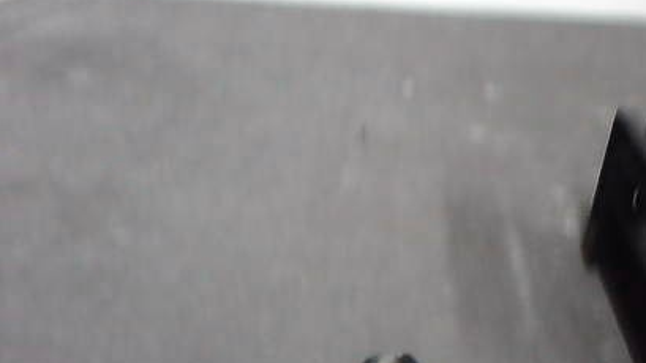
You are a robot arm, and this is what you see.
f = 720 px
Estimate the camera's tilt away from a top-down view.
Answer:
60 degrees
